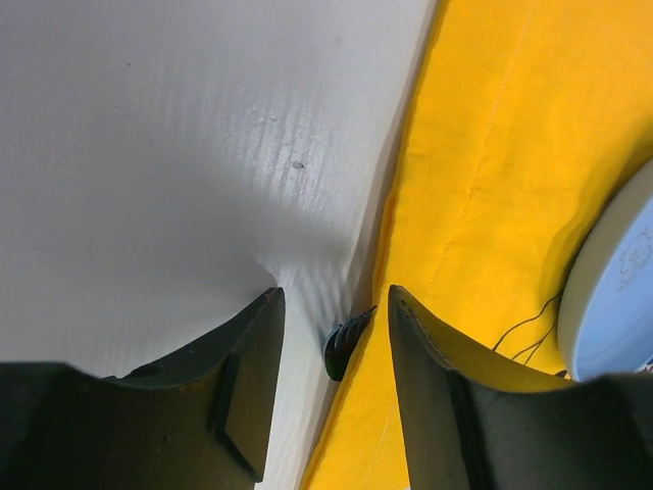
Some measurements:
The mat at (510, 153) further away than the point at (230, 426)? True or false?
True.
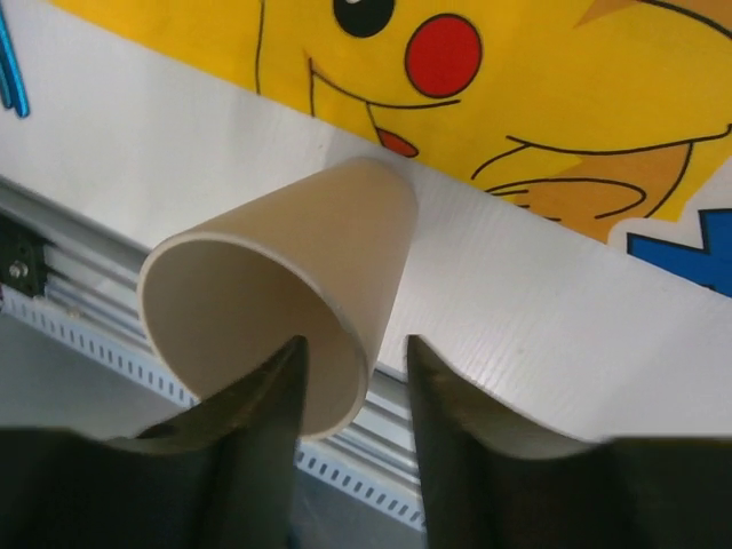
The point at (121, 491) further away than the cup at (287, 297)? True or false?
False.
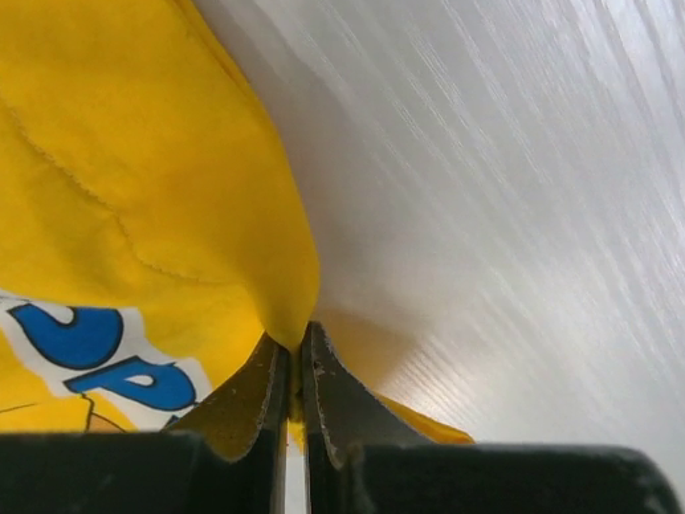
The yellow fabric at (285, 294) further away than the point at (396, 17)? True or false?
True.
